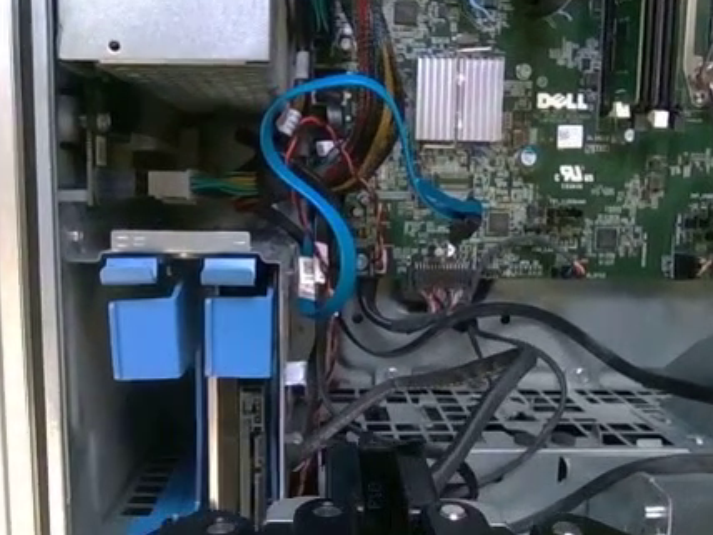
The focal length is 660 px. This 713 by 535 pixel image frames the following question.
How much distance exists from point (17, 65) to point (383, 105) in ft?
0.688

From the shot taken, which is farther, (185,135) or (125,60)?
(185,135)

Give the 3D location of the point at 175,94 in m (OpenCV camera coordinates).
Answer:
(-0.071, -0.068, 0.255)

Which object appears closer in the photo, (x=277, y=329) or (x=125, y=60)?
(x=125, y=60)

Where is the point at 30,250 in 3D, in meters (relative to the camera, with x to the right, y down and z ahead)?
(-0.180, -0.009, 0.353)

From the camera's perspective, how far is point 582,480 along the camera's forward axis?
28.2cm

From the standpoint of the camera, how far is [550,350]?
37.5 cm

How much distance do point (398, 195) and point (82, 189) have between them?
173mm

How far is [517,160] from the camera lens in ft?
1.135

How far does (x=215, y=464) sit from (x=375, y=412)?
122 millimetres

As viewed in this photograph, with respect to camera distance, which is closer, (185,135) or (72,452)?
(72,452)

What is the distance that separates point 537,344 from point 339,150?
0.547 feet

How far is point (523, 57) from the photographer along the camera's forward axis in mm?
342

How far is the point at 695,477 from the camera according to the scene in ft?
0.949

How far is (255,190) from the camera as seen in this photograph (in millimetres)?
283

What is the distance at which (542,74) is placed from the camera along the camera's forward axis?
1.127 ft

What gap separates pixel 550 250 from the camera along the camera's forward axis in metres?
0.356
